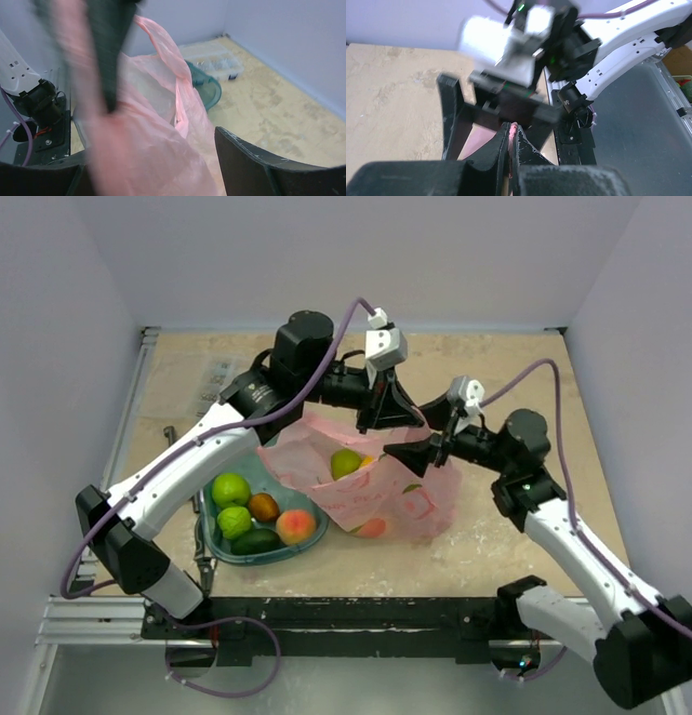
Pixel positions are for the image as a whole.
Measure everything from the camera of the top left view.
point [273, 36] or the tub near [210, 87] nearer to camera the tub near [210, 87]
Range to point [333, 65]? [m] 0.491 m
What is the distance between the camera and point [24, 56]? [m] 0.641 m
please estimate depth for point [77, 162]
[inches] 2.8 in
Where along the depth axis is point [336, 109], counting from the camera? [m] 0.507 m
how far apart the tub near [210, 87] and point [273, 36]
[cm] 35.4 cm
